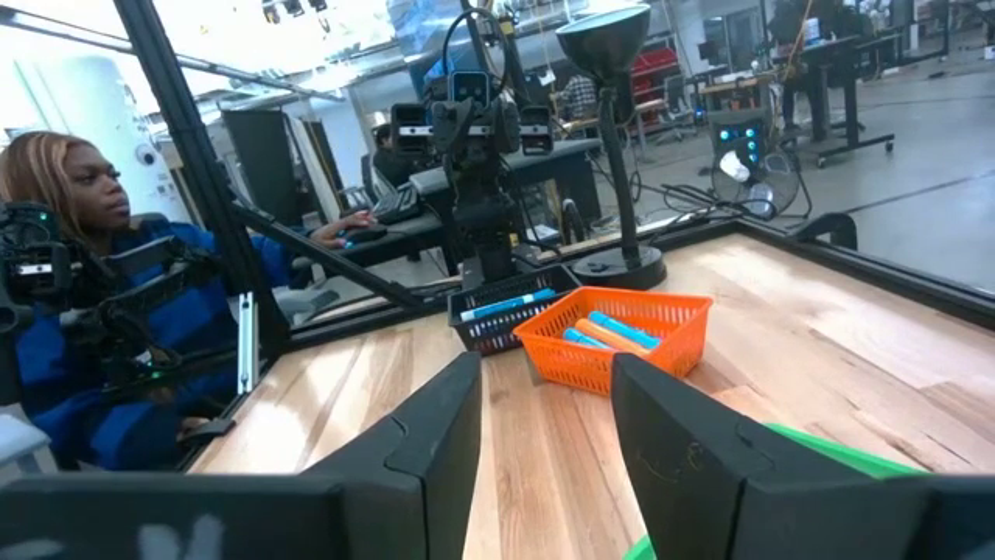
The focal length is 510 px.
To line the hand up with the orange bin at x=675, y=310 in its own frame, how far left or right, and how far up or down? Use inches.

The gripper should go 5.9 inches right and 5.2 inches down.

